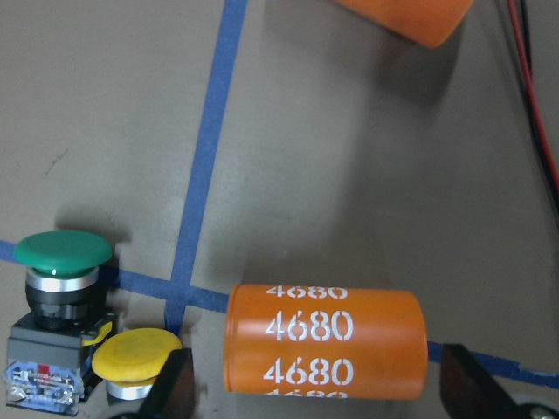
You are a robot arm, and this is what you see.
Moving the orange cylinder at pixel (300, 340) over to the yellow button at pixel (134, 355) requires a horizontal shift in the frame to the left.
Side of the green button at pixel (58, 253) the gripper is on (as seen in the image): right
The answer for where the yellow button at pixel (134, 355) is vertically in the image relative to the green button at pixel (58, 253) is down.
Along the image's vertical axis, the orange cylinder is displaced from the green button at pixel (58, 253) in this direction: down.
